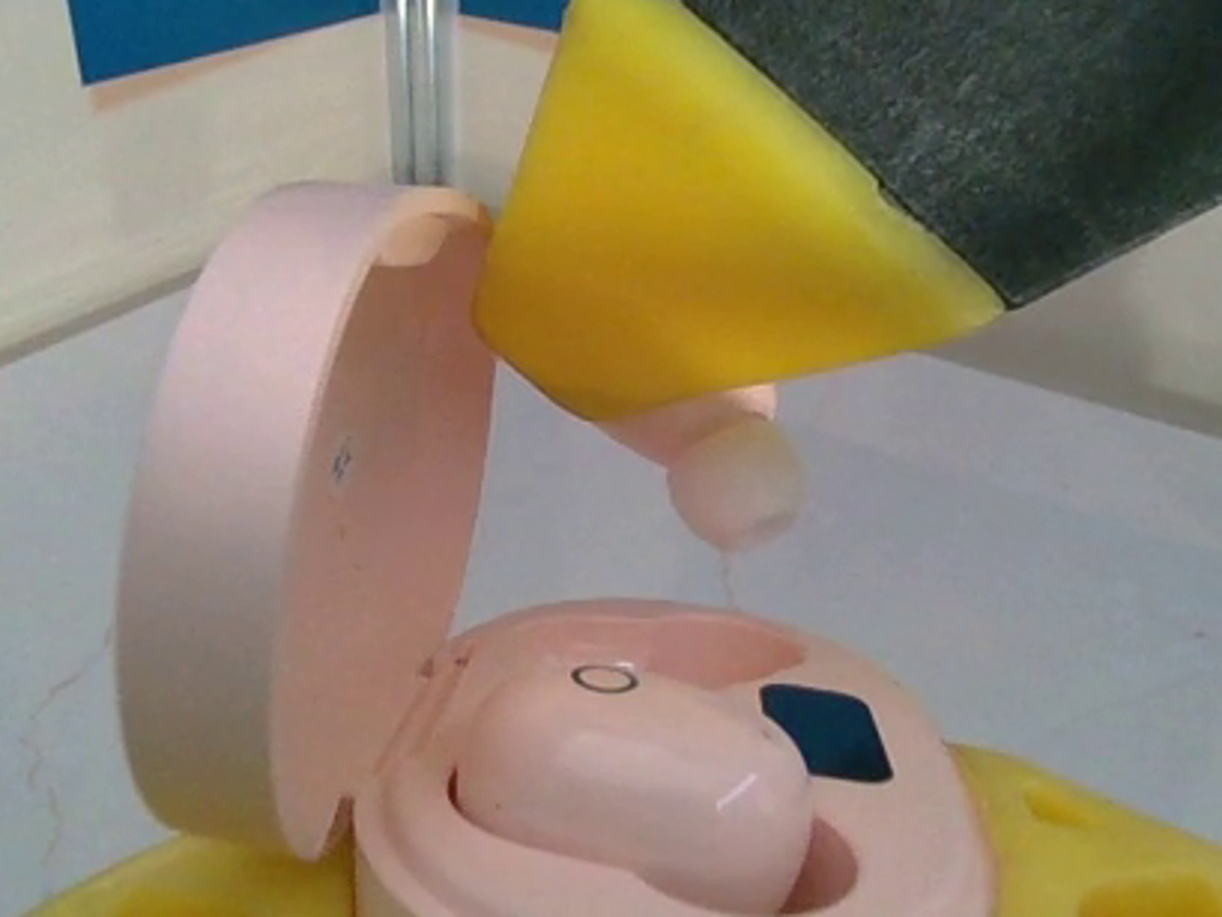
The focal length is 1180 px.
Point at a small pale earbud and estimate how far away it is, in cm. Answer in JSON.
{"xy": [619, 769], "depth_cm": 6.5}
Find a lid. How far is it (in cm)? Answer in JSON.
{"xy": [270, 380], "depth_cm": 5.4}
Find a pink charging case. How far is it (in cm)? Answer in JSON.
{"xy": [303, 697], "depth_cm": 6.0}
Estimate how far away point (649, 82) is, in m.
0.072
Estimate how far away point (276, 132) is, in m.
0.783
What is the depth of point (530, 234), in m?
0.084
